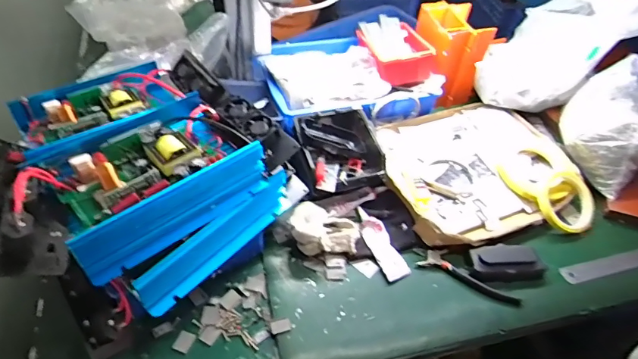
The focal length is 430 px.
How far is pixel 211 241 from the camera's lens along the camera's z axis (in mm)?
504

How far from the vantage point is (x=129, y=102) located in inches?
24.79

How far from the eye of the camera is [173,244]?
48.2 centimetres

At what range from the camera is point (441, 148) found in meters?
0.74

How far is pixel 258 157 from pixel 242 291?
0.607 ft

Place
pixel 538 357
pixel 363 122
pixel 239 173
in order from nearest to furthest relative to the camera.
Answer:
pixel 239 173 → pixel 363 122 → pixel 538 357

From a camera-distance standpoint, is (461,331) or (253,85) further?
(253,85)

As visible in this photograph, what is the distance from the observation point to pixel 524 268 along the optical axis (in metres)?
0.59

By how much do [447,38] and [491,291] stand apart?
421 millimetres

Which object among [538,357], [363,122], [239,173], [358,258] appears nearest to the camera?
[239,173]

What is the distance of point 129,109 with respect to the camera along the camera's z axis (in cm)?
62.6

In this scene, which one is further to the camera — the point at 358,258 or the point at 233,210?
the point at 358,258

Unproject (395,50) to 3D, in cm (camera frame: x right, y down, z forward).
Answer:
(13.9, -23.5, 79.0)

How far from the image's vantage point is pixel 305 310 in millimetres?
553

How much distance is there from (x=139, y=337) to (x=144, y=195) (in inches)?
7.46

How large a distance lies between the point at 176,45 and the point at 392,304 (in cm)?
54.9

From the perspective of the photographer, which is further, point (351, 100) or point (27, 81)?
point (27, 81)

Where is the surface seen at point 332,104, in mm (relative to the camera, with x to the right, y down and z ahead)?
(22, -126, 725)

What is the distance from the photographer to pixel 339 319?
55.0 cm

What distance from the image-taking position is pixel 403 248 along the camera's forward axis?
624mm

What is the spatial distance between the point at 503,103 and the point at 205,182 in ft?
1.85

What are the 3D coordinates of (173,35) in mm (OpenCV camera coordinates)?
(-297, -293, 885)

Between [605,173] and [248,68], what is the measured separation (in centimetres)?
62.3
